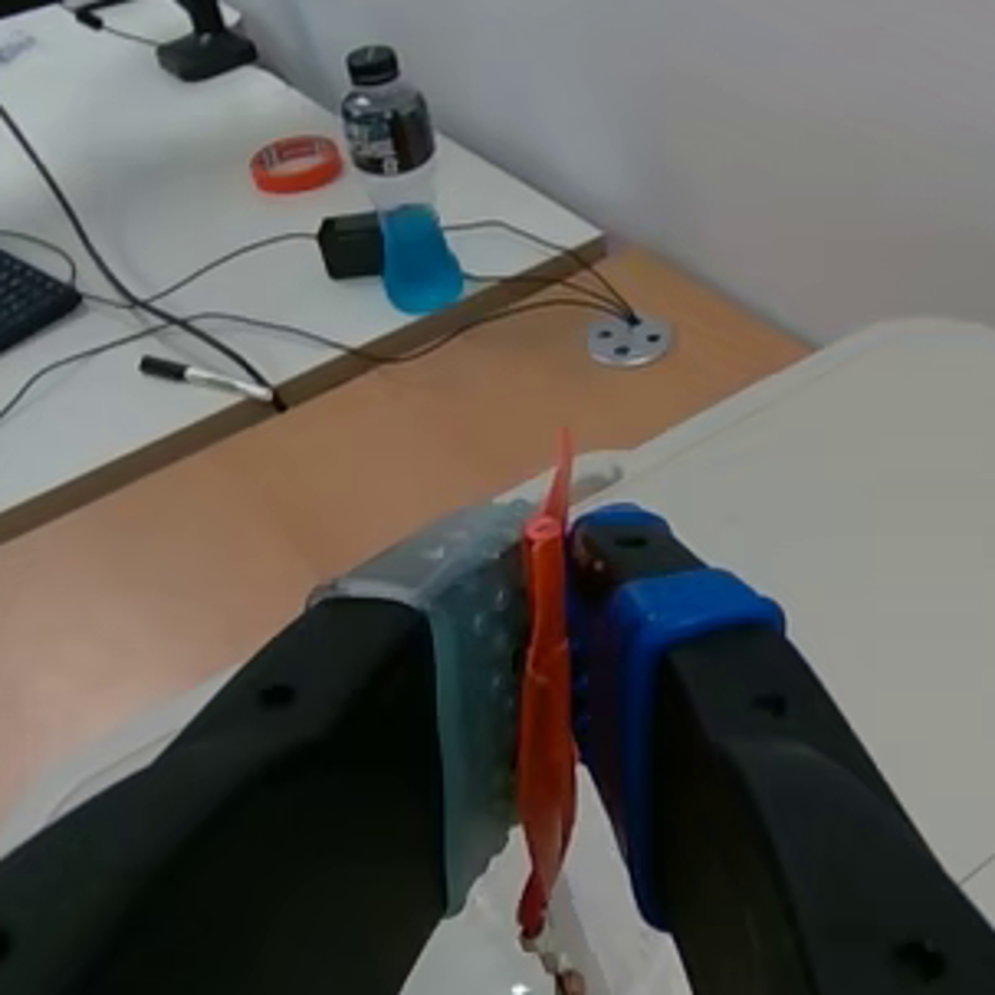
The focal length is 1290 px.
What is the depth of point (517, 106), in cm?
125.7
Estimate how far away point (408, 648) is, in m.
0.099
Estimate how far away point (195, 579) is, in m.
0.917
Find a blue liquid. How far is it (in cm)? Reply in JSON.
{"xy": [421, 277], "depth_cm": 113.2}
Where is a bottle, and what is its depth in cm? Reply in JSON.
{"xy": [385, 113], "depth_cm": 101.1}
